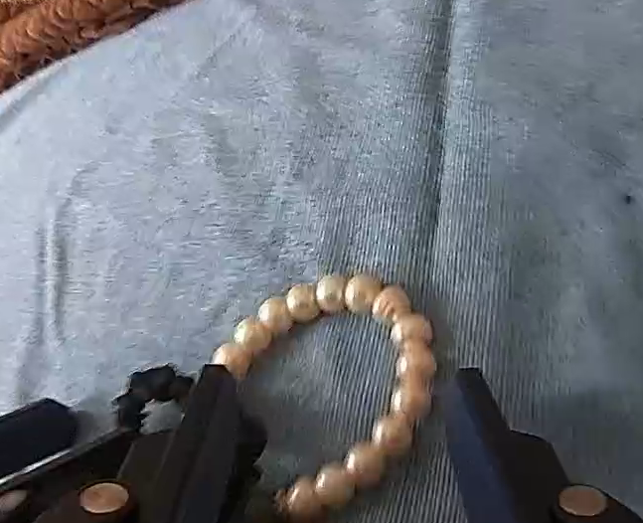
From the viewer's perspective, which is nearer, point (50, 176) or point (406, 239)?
point (406, 239)

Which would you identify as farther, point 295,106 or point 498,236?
point 295,106

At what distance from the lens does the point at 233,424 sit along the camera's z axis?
0.105 m

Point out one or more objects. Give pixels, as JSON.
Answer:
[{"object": "pearl bracelet", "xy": [377, 390]}]

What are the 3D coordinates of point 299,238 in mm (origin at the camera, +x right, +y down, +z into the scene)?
(-7, -7, 185)

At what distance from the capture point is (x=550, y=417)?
12.2cm

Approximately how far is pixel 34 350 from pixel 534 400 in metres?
0.187

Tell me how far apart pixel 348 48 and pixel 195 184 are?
80 mm

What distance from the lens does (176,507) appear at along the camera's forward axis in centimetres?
7.7

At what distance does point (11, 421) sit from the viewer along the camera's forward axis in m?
0.172

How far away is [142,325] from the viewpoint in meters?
0.198

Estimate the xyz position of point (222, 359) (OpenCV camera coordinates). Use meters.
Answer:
(-0.028, 0.027, 0.167)

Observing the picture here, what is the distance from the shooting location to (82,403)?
19.3 cm

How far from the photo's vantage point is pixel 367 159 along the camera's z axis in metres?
0.189

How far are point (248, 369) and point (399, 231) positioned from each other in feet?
0.186

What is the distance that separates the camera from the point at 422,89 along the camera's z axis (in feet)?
0.636

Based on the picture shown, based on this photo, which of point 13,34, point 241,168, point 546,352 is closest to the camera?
point 546,352

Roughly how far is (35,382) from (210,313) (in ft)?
0.278
